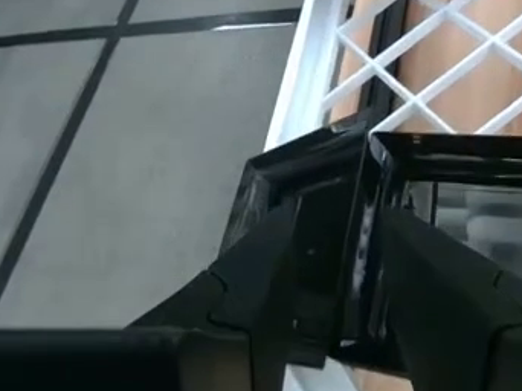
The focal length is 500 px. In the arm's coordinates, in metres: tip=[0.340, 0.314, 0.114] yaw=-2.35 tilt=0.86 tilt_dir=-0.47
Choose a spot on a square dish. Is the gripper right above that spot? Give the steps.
Square dish: pixel (505, 226)
Where the gripper would land: (351, 244)
Offset right in the image ~ 0.037 m
Offset up in the image ~ 0.005 m
Image right, in the arm's axes = (cos(yaw), sin(yaw)) = (cos(-2.35), sin(-2.35)) = (-0.703, -0.711)
Image up, in the arm's axes = (-sin(yaw), cos(yaw)) = (0.711, -0.703)
Move = offset right * image right + offset up * image up = 0.037 * (-0.703, -0.711) + 0.005 * (0.711, -0.703) = (-0.022, -0.030) m
Target = tip + move = (0.340, 0.314) + (-0.022, -0.030) = (0.318, 0.284) m
Distance to move = sqrt((-0.022)**2 + (-0.030)**2) = 0.037 m
Lined up (within 0.02 m)? 0.037 >= 0.02, so no
